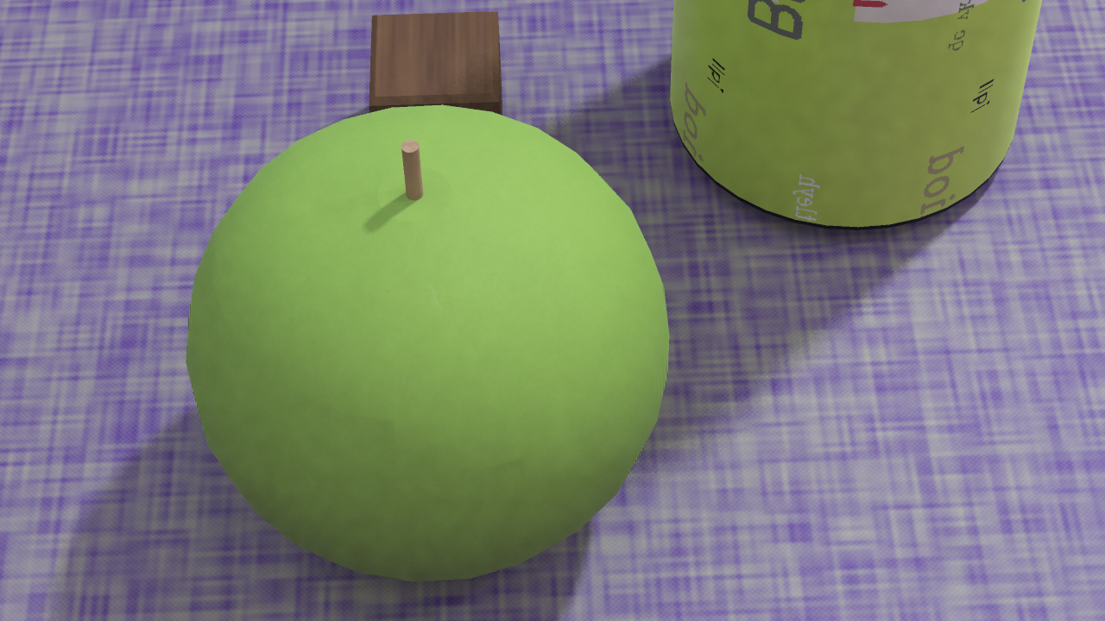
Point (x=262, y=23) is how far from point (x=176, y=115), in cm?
2.9 cm

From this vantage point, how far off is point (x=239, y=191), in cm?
41.8 cm

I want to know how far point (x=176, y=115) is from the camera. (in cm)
43.1 cm

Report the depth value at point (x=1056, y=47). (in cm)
43.8 cm

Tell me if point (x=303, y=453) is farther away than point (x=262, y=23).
No

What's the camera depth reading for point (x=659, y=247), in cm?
40.7 cm

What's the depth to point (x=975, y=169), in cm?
40.2 cm

